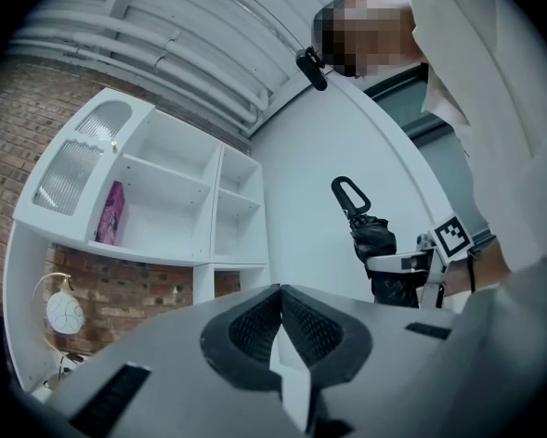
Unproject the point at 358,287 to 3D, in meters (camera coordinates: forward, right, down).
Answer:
(0.538, 0.379, 0.313)

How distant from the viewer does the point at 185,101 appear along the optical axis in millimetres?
941

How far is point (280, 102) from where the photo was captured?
3.834 ft

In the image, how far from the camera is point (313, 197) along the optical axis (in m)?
0.81

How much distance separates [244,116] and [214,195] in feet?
3.29

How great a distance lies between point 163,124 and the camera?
537 mm

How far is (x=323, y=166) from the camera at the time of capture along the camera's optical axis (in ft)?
2.61

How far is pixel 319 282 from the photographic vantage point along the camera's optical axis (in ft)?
2.21

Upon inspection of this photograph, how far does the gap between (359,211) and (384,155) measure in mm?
529

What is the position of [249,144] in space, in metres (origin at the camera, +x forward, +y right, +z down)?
(1.528, -0.293, -0.890)

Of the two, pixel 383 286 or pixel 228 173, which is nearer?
pixel 383 286

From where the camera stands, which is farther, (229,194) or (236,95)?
(236,95)

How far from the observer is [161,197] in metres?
0.60

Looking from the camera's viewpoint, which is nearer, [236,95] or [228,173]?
[228,173]

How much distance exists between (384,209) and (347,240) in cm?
22.4

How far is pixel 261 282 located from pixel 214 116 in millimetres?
1555

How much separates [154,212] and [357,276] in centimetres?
102.9

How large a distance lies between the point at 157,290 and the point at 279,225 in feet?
2.67

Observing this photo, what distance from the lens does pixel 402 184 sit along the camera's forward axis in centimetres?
47.3

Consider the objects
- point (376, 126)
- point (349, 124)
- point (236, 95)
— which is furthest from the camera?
point (236, 95)

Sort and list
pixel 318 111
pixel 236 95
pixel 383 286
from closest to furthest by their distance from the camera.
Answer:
pixel 383 286 < pixel 318 111 < pixel 236 95

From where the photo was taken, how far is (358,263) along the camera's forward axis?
561mm

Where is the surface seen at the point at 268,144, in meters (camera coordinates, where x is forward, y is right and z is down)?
(1.274, -0.050, -0.739)
